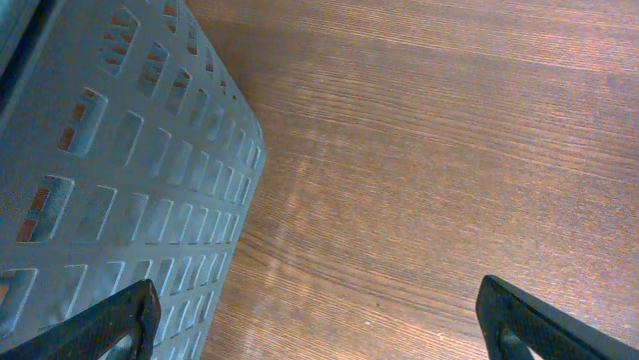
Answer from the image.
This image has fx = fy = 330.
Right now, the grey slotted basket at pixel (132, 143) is one hundred twenty-one millimetres from the gripper tips.
